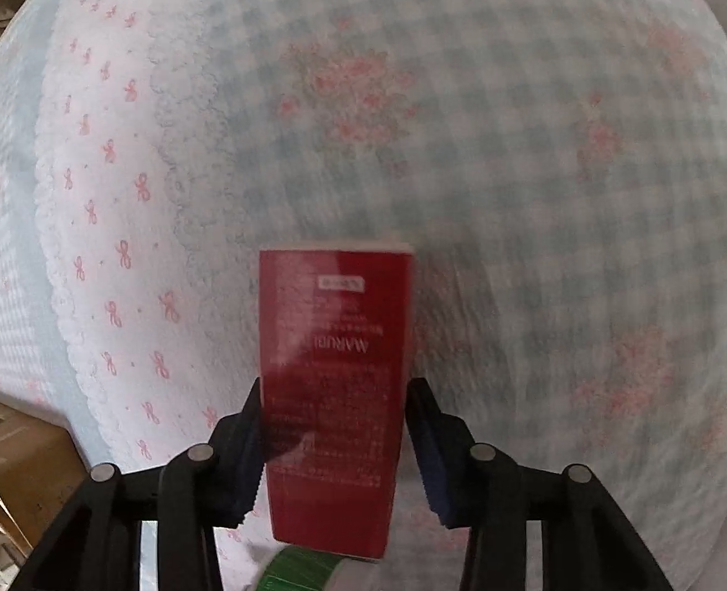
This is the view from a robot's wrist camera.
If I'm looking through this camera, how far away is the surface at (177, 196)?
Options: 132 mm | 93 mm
132 mm
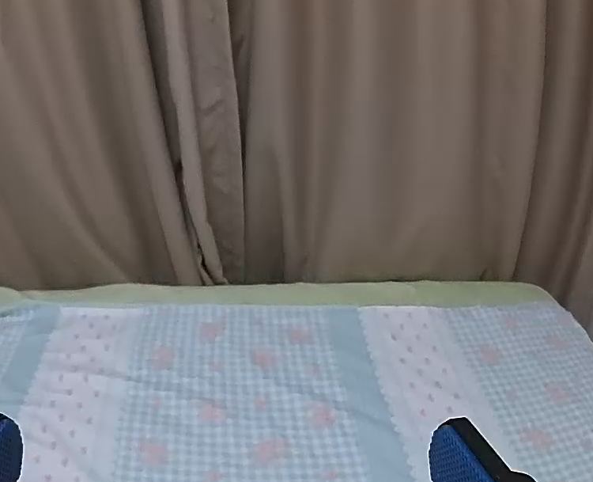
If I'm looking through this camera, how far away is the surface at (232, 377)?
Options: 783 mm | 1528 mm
783 mm
